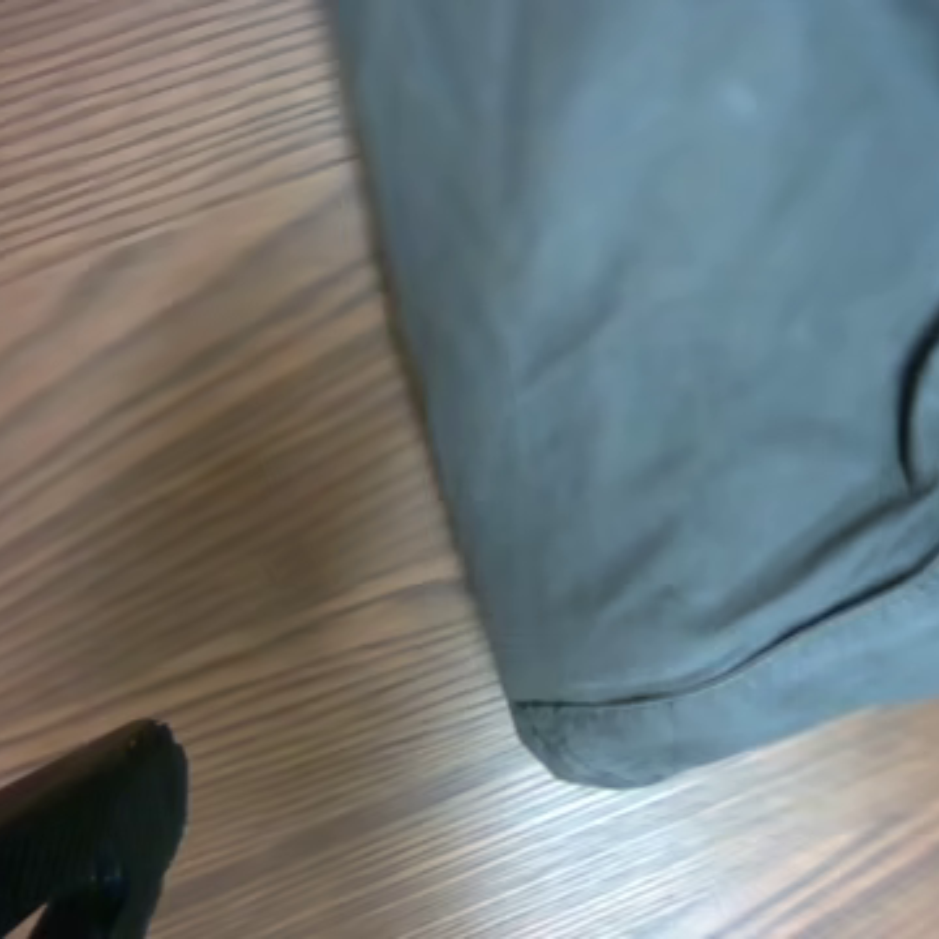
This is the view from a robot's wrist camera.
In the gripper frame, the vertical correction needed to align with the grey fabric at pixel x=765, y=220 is 25 mm up.
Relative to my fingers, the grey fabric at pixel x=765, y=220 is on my right.
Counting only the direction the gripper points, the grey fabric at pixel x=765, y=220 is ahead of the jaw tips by 209 mm.
